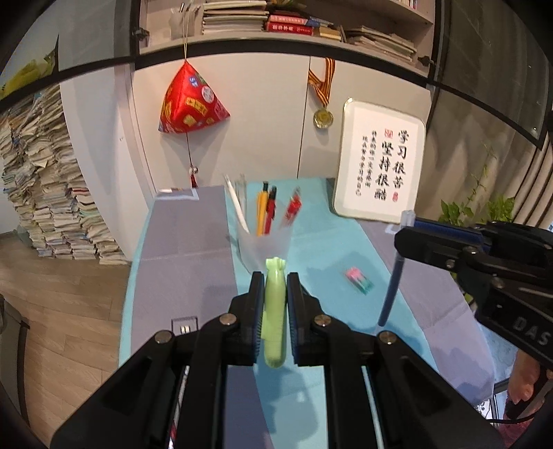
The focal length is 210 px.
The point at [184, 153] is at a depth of 59.8 centimetres.
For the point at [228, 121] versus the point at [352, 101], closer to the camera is the point at [352, 101].
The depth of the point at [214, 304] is 27.1 centimetres.
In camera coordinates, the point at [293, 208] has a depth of 23.6 centimetres.
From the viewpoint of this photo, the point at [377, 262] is 33.9 centimetres away.
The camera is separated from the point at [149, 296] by 26.3 centimetres.
